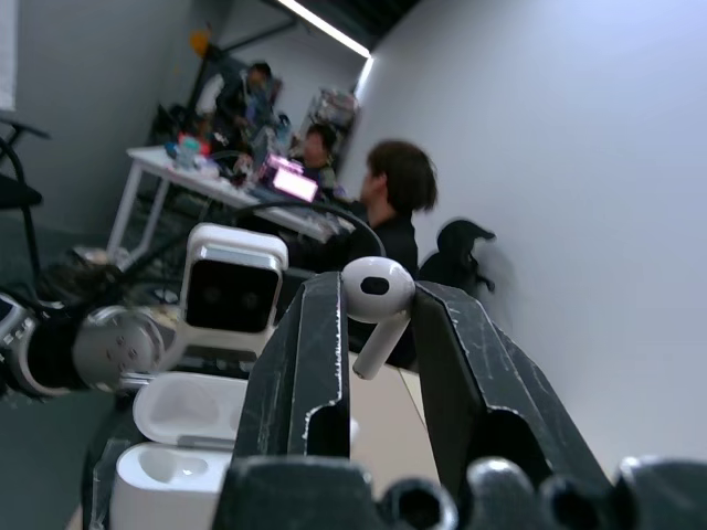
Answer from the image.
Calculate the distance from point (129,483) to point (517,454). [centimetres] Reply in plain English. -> Just about 10.1 cm.
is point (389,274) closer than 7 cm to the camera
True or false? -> False.
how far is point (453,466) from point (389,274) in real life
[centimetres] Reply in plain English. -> Just about 4.6 cm.
